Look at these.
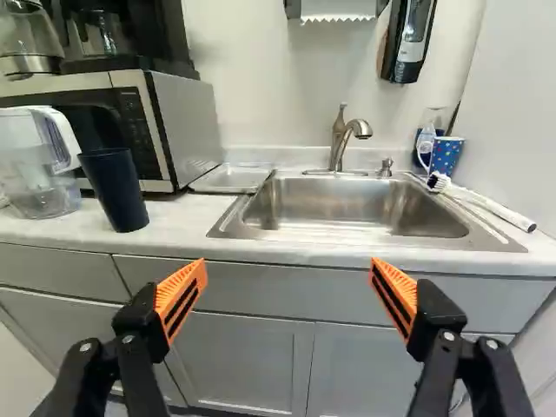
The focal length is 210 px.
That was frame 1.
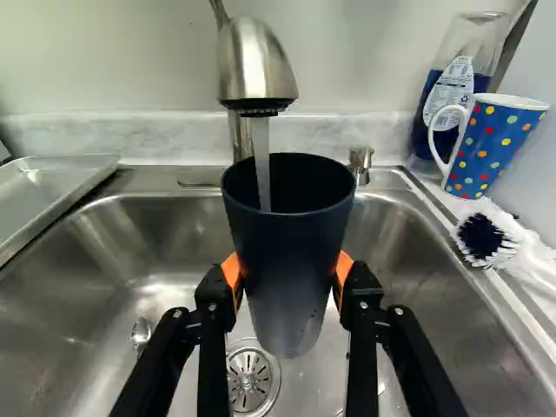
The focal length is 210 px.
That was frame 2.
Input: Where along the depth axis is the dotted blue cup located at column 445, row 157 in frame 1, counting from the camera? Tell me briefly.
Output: It's 63.5 cm away.
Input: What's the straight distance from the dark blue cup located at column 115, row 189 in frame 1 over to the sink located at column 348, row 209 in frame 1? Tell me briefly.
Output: Somewhere around 65.8 cm.
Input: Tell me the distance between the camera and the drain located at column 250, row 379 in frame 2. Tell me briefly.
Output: Maybe 31.3 cm.
